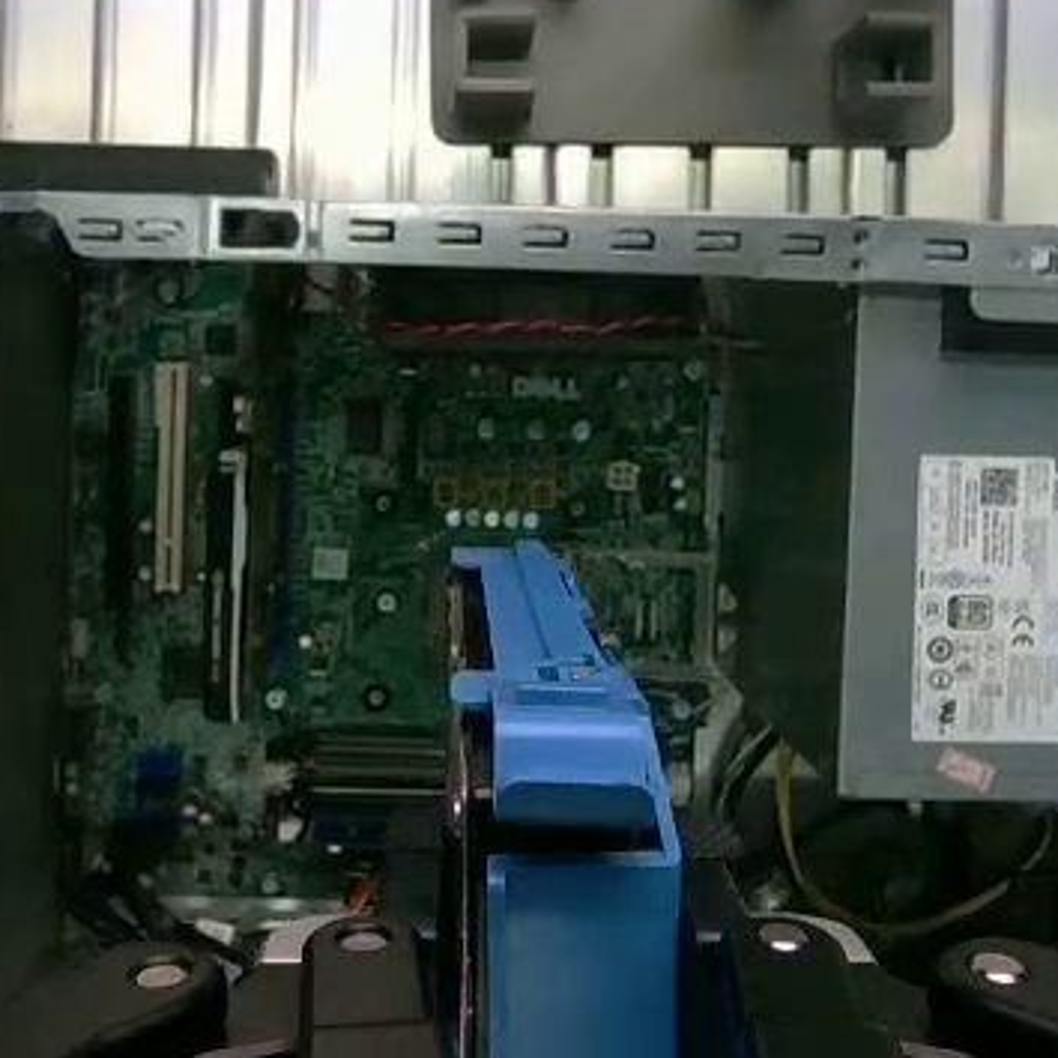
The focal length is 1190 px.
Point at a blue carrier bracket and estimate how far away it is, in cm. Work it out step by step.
Location: (584, 853)
Edges: (495, 831), (671, 814)
Size in pixels = √((671 − 495)² + (831 − 814)²) = 177 px
True size ≈ 2.0 cm
Depth = focal length × true size / size in pixels = 1190 × 2.0 / 177 = 13.4 cm
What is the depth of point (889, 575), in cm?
32.0
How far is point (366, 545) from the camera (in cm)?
45.7
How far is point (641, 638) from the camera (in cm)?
45.8
